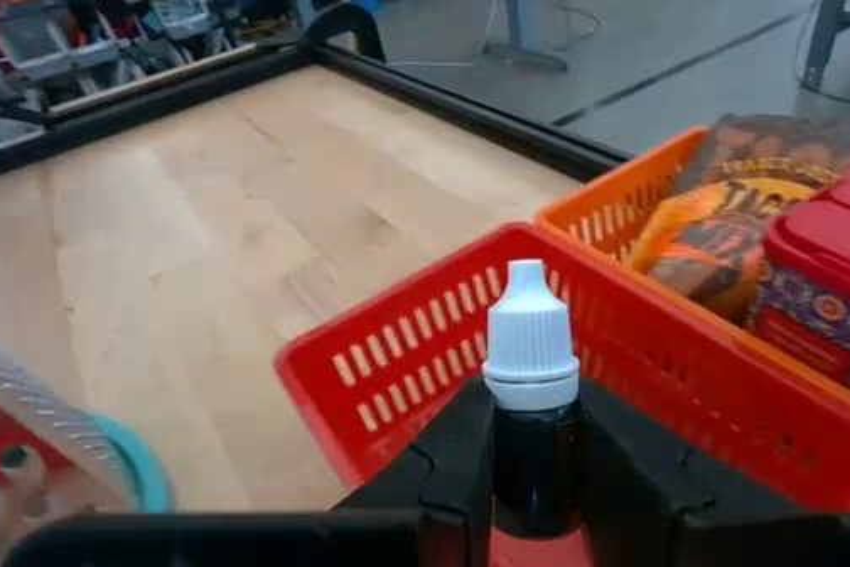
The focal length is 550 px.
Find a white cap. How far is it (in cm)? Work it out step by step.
Position in the image: (530, 368)
Edge pixels: (530, 260), (530, 410)
Apparent size = 410 - 260 = 150 px
True size ≈ 2.7 cm
Distance from the camera = focal length × true size / apparent size = 550 × 2.7 / 150 = 9.9 cm
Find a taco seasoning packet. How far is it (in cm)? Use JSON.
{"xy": [769, 159], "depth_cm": 23.5}
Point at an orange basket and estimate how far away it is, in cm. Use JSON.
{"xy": [597, 218], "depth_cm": 24.1}
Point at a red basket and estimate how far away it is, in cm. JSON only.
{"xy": [373, 370], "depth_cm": 20.6}
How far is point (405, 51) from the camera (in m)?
3.411
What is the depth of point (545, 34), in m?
3.187
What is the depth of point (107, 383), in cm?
27.1
